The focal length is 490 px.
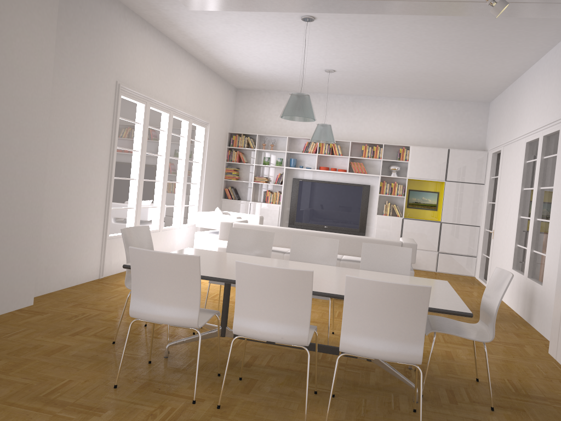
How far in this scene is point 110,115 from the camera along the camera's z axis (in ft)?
20.0

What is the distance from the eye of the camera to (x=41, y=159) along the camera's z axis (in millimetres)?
4703

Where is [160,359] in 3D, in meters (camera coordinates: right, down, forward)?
(-0.91, 1.21, 3.68)

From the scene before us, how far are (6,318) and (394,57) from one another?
19.8 ft

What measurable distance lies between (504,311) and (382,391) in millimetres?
3930

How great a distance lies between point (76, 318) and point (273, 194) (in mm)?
6342

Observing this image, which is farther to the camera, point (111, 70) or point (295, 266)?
point (111, 70)

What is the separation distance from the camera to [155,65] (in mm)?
7122

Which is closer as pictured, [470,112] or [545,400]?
[545,400]

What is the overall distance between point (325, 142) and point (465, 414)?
6.02 meters

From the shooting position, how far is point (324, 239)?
16.0ft

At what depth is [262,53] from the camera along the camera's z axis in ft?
25.7

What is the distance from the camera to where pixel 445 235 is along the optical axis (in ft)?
31.7

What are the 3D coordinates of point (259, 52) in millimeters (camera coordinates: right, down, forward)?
(-338, -2363, 7790)

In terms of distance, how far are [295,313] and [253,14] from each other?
14.4ft

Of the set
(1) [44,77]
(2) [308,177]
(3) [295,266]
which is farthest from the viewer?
(2) [308,177]

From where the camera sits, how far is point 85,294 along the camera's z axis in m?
5.39

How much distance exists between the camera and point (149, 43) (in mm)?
6866

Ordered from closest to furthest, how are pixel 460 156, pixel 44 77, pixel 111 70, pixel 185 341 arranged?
pixel 185 341
pixel 44 77
pixel 111 70
pixel 460 156

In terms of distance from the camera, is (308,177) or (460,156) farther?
(308,177)

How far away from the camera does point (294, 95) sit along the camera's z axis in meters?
5.92

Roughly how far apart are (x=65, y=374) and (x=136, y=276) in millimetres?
873

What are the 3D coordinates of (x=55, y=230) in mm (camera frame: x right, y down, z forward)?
(-2450, 328, 5278)
